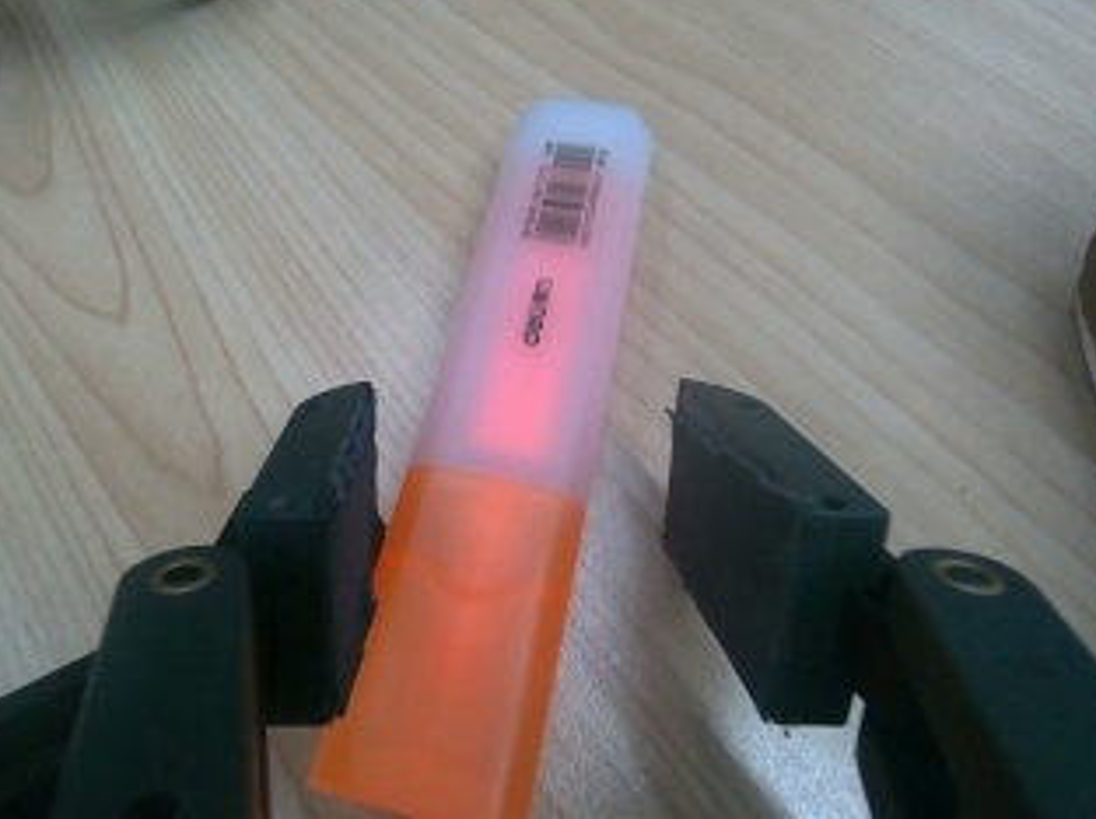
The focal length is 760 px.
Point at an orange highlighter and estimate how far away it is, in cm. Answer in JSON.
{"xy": [428, 754], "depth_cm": 7.3}
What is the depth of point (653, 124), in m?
0.156
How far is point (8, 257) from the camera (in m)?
0.141
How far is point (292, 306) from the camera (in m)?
0.133
